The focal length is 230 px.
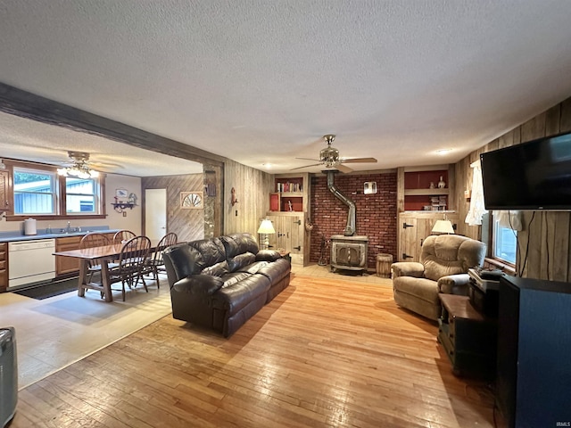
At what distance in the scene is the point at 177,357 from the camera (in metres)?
2.25

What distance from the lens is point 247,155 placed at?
4168 millimetres

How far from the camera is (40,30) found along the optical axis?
3.89 feet

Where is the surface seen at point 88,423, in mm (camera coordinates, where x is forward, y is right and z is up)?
(1553, -1333, -1417)

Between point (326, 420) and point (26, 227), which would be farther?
point (26, 227)

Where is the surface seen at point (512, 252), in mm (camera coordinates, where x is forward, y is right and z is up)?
(2934, 2906, -497)

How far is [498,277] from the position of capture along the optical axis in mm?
2164

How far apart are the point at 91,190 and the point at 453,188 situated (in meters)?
8.40

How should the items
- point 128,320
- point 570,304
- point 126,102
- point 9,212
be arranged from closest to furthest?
point 570,304 < point 126,102 < point 128,320 < point 9,212

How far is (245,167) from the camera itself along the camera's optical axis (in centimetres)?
518

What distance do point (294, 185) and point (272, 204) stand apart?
0.79 m

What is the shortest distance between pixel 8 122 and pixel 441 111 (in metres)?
4.64

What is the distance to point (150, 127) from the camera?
2723 millimetres

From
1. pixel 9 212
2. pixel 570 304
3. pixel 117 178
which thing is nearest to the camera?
pixel 570 304

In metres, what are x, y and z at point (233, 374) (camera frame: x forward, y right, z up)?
(2.02, -0.46, -1.41)

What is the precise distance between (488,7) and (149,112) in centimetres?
259

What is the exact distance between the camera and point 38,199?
4898 millimetres

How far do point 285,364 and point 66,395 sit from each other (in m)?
1.74

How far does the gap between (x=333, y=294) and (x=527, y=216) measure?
265cm

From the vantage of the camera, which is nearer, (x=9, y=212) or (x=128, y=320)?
(x=128, y=320)

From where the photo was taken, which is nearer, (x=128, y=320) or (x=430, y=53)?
(x=430, y=53)

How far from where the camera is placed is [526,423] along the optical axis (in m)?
1.37

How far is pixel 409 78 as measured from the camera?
63.9 inches
